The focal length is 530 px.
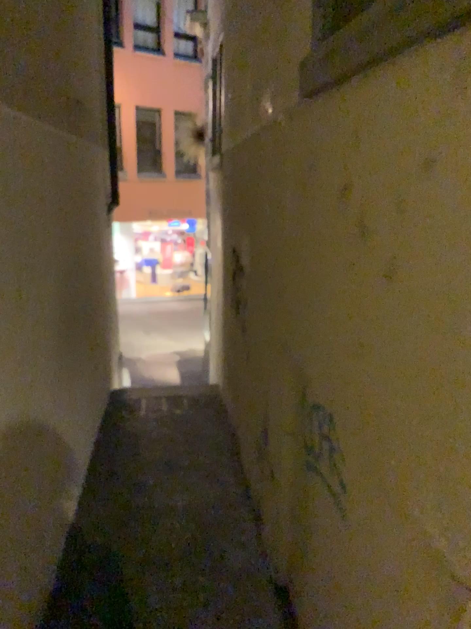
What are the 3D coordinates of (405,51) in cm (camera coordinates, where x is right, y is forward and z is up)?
(40, 125, 60)

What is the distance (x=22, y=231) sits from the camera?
264 cm

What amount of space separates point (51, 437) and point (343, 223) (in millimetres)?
2299

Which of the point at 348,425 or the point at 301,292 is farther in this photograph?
the point at 301,292

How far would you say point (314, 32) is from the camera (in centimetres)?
192

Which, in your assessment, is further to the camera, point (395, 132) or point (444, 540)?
point (395, 132)

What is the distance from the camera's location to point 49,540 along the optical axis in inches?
121

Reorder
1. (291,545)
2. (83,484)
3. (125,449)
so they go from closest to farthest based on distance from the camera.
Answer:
1. (291,545)
2. (83,484)
3. (125,449)

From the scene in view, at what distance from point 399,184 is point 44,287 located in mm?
2320

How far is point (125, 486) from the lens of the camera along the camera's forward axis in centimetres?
411

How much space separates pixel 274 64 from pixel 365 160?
1300 mm

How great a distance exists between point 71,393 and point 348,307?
2.68 meters

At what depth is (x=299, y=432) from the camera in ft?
8.22

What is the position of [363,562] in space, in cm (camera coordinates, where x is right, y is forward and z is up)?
(43, 179, -86)

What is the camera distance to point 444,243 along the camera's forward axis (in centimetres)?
112

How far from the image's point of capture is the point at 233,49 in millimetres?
3895

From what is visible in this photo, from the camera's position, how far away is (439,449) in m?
1.15

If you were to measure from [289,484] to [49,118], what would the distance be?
260 cm

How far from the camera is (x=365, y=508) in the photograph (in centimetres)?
173

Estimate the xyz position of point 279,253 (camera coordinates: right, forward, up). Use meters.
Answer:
(0.23, 2.64, 0.27)

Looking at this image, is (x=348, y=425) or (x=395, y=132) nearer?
(x=395, y=132)

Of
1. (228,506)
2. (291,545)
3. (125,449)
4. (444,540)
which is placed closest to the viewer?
(444,540)

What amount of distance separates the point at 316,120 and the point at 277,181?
69 cm
